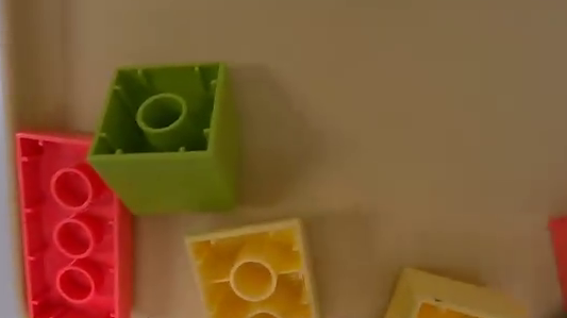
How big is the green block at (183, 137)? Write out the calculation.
True size ≈ 4.0 cm
Edge pixels: (93, 143), (238, 135)
Apparent size = √((238 - 93)² + (143 - 135)²) = 145 px
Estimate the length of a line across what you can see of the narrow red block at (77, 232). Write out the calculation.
True size ≈ 3.5 cm
Edge pixels: (22, 236), (130, 229)
Apparent size = √((130 - 22)² + (236 - 229)²) = 108 px
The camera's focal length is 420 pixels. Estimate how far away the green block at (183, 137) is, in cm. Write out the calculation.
Distance from the camera = focal length × true size / apparent size = 420 × 4.0 / 145 = 11.6 cm
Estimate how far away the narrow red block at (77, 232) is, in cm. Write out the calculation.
Distance from the camera = focal length × true size / apparent size = 420 × 3.5 / 108 = 13.6 cm
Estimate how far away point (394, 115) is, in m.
0.123
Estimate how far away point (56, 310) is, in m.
0.146
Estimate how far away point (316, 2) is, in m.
0.117
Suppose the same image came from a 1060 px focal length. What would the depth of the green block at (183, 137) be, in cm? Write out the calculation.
Distance from the camera = focal length × true size / apparent size = 1060 × 4.0 / 145 = 29.2 cm
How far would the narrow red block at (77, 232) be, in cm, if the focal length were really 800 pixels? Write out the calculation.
Distance from the camera = focal length × true size / apparent size = 800 × 3.5 / 108 = 25.9 cm
